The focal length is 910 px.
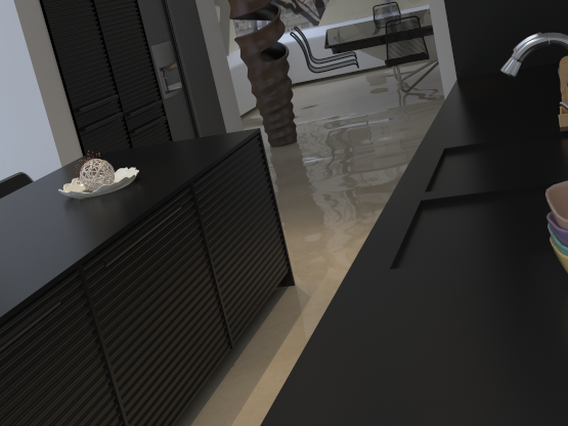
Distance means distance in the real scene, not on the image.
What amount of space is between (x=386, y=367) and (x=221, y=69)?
653 cm

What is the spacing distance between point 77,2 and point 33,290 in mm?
3640

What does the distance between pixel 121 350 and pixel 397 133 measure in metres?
5.44

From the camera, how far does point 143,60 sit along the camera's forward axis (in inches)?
261

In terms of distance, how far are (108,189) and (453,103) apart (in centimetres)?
158

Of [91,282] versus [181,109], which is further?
[181,109]

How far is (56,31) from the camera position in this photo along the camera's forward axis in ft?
18.4

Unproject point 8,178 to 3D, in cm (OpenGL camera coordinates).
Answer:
(-140, 18, -475)

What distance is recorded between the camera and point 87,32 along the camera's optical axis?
19.6 ft

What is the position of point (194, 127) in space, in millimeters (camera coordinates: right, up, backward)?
(-703, 678, -7275)

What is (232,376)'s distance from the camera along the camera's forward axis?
12.7 ft

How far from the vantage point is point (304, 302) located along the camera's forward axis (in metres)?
4.53

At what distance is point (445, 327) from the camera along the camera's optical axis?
69.6 inches

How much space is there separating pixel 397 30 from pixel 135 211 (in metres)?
6.70

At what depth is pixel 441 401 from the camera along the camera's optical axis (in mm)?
1484

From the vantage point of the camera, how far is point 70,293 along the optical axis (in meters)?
2.82

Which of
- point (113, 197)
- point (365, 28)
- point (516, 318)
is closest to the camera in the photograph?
point (516, 318)

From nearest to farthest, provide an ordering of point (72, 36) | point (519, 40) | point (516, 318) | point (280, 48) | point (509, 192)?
point (516, 318), point (509, 192), point (519, 40), point (72, 36), point (280, 48)

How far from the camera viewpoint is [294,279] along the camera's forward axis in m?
4.90

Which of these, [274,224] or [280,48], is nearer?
[274,224]

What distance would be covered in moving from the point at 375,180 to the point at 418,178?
3701 mm

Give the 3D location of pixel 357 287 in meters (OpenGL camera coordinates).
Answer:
(0.17, -0.17, -2.09)
